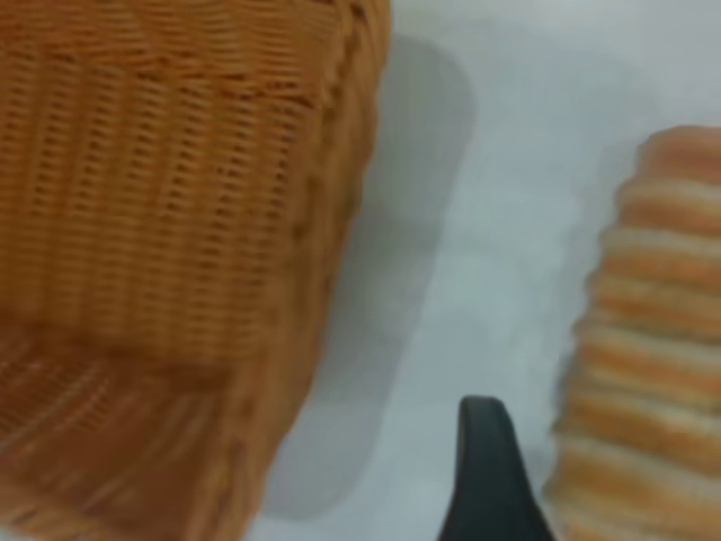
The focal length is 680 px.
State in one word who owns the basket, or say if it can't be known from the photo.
Unknown
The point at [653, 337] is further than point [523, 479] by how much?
around 3.9 in
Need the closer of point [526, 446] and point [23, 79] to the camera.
point [526, 446]
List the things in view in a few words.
Wicker basket, striped orange-and-cream object, dark gripper tip, white surface
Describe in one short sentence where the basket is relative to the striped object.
The basket is to the left of the striped object on a white surface.
